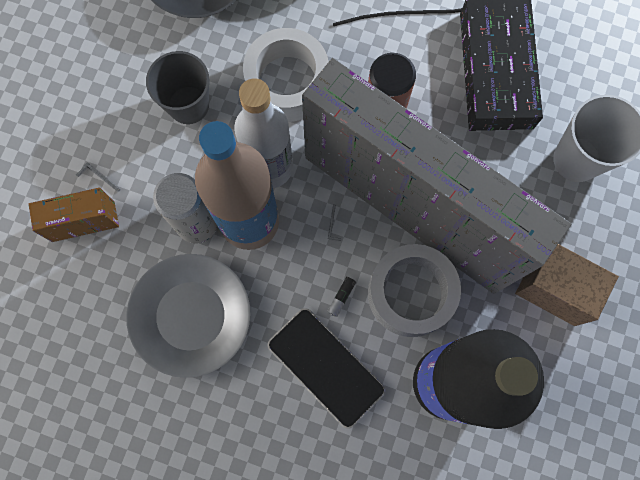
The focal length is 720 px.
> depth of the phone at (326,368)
about 86.5 centimeters
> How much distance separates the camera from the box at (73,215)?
about 84.6 centimeters
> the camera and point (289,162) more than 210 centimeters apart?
nope
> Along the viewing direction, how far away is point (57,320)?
about 88.5 centimeters
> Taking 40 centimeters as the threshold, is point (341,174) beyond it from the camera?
yep
